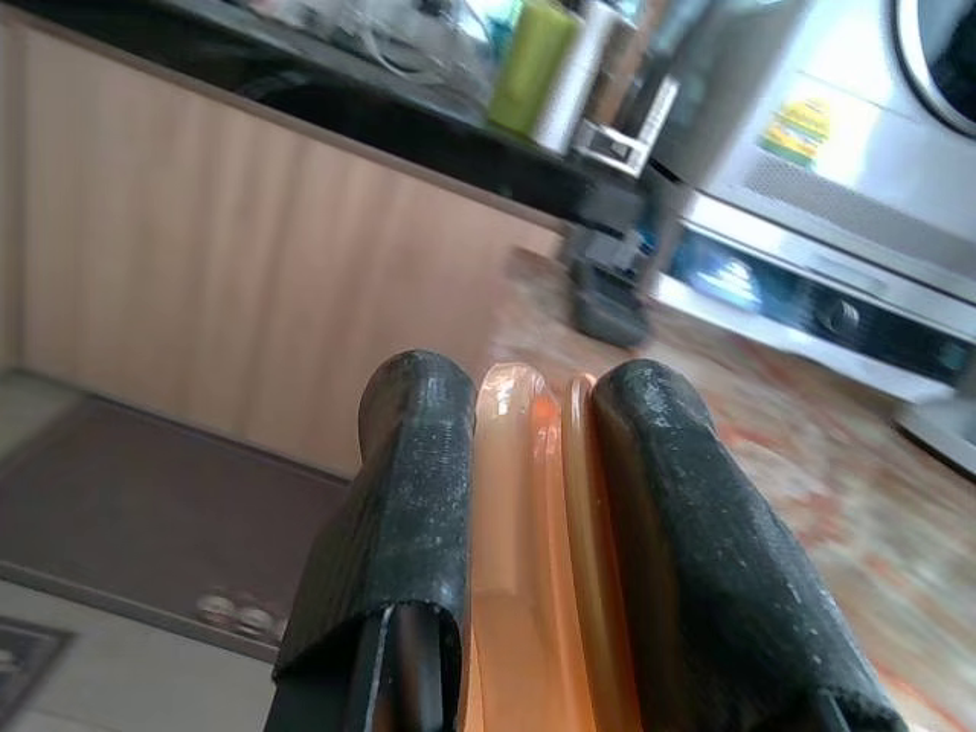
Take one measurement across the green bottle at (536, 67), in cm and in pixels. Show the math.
True size ≈ 7.6 cm
Opposite edges: (509, 56), (554, 75)
Apparent size = √((554 − 509)² + (75 − 56)²) = 49 px
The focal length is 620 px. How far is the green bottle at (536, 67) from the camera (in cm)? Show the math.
Distance from the camera = focal length × true size / apparent size = 620 × 7.6 / 49 = 96.2 cm
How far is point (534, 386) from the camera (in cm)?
11.1
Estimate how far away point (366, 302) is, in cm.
110.6
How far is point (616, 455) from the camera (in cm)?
8.6
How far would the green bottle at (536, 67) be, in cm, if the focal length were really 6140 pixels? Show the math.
Distance from the camera = focal length × true size / apparent size = 6140 × 7.6 / 49 = 952.3 cm
